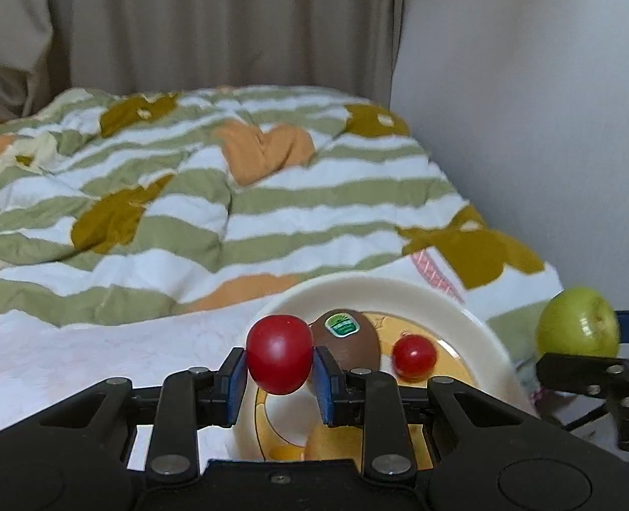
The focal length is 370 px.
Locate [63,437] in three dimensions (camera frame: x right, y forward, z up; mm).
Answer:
(-51, 57, -37)

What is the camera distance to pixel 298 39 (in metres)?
1.15

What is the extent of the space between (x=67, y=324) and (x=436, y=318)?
1.497ft

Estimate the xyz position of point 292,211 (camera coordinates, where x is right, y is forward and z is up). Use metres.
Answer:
(-0.039, 0.686, 0.081)

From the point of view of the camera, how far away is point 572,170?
0.61m

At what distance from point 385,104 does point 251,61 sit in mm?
490

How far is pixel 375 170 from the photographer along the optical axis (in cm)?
77.4

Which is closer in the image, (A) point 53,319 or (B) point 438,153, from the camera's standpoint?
(A) point 53,319

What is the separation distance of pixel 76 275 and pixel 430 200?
26.16 inches

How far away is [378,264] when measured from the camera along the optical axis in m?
0.52

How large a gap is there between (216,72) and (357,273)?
112.0 cm

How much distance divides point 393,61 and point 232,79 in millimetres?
553

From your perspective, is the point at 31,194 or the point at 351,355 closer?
the point at 351,355

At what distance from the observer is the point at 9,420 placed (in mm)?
182

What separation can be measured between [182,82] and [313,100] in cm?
47.6

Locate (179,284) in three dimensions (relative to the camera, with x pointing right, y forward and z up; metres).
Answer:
(-0.186, 0.494, -0.039)

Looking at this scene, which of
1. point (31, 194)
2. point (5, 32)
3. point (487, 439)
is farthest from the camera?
point (5, 32)

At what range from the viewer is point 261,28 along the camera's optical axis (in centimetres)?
107.2

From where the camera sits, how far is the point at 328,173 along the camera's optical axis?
0.76 metres

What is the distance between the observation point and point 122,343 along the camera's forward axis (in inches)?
10.11

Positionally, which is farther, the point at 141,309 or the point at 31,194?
the point at 31,194

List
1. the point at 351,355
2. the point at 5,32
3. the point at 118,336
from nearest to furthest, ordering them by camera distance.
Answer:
the point at 351,355, the point at 118,336, the point at 5,32

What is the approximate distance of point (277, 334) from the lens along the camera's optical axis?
14.4 centimetres
